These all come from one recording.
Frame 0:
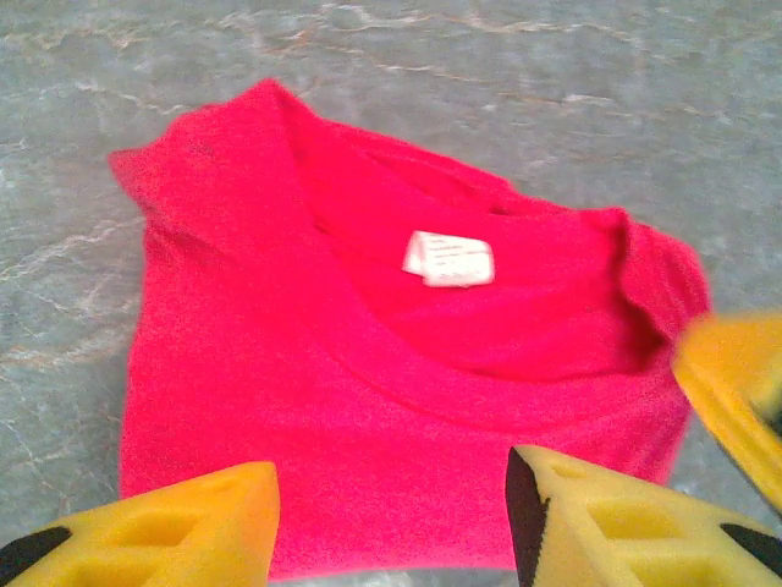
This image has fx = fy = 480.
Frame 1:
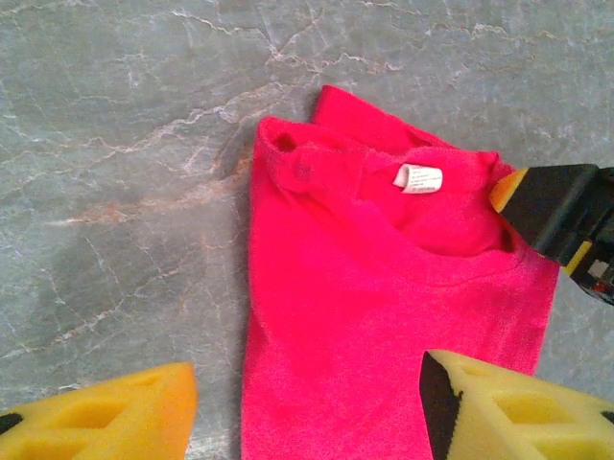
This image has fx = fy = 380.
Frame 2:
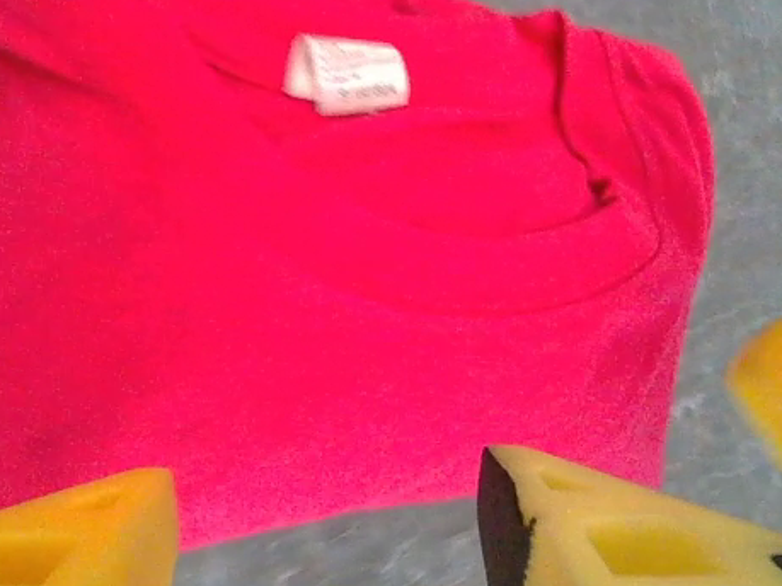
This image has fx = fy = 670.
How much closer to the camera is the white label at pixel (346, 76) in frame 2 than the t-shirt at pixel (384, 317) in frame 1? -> 0.065 metres.
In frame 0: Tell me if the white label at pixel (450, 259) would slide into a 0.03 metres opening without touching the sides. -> Yes.
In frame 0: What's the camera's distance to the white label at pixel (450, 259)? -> 0.172 metres.
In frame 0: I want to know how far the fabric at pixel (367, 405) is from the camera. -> 0.170 metres.
